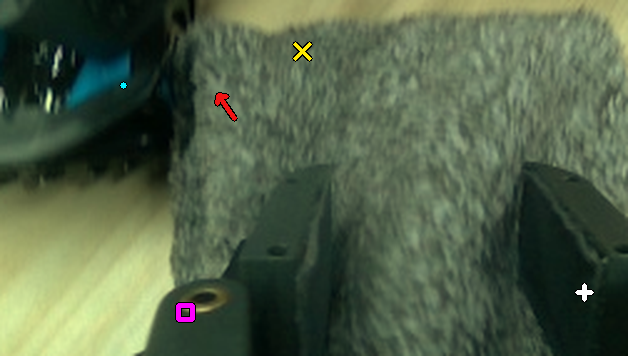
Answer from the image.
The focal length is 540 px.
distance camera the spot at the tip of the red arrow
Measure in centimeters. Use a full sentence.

The camera depth at the spot at the tip of the red arrow is 12.3 centimeters.

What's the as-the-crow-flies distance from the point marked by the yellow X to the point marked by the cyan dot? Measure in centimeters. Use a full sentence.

A straight line from the point marked by the yellow X to the point marked by the cyan dot would be 4.5 centimeters long.

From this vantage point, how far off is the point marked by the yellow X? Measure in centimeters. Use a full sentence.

From the lens, the point marked by the yellow X is about 13.9 centimeters away.

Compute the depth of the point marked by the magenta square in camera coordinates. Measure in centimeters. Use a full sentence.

The point marked by the magenta square is at a depth of 6.7 centimeters.

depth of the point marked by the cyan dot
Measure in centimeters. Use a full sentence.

The z-distance from the camera to the point marked by the cyan dot is 11.5 centimeters.

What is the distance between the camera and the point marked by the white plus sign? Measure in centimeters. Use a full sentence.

Along the camera's viewing axis, the point marked by the white plus sign is 7.0 centimeters out.

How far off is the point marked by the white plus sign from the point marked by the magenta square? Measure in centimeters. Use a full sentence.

The vector from the point marked by the magenta square to the point marked by the white plus sign has a length of 5.2 centimeters.

